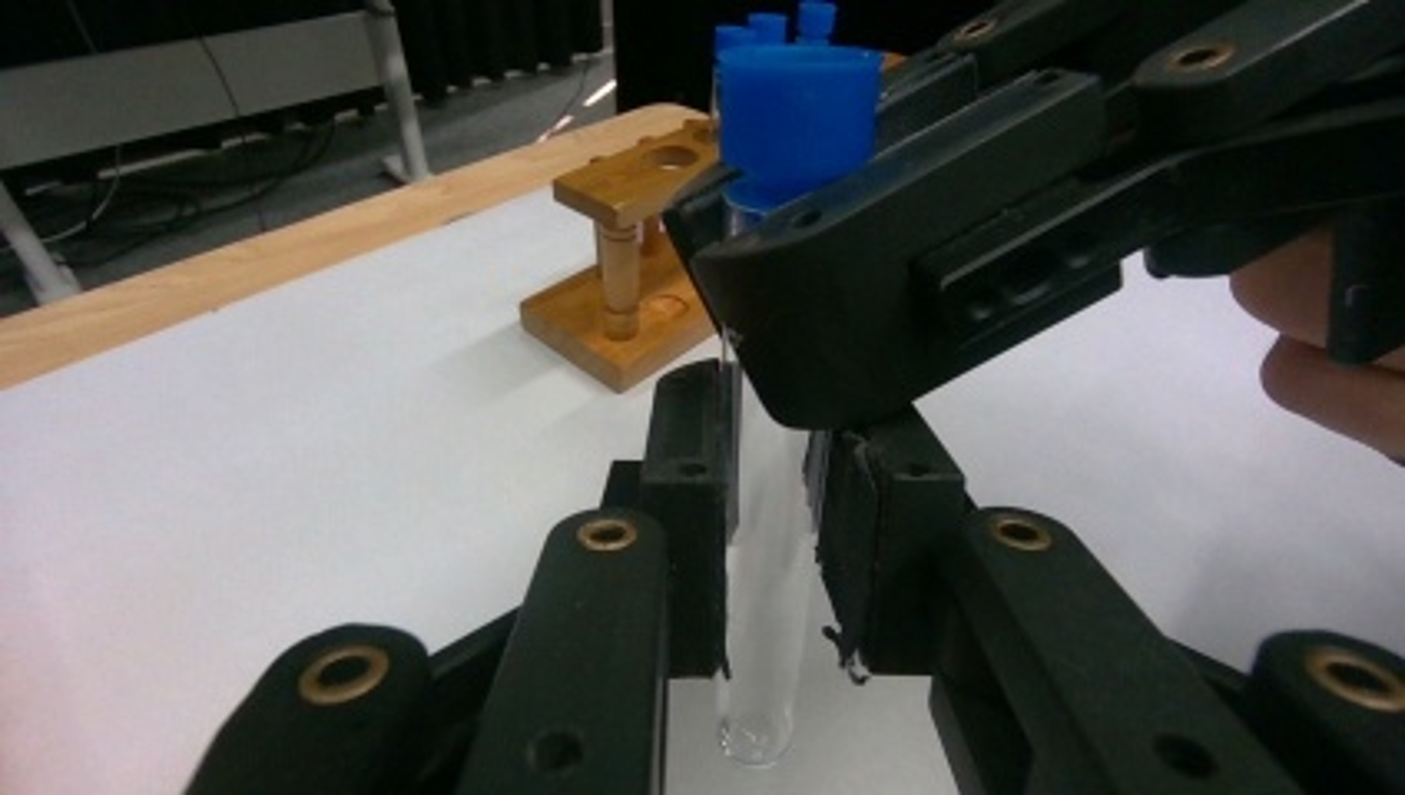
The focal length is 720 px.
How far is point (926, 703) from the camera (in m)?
0.211
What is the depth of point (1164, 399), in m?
0.321
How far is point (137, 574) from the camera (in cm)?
23.2
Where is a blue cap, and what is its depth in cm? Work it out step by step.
Pixel: (803, 91)
Edges: (724, 129), (873, 129)
Apparent span = 873 - 724 = 149 px
True span ≈ 1.4 cm
Distance from the camera = focal length × true span / apparent span = 720 × 1.4 / 149 = 6.8 cm
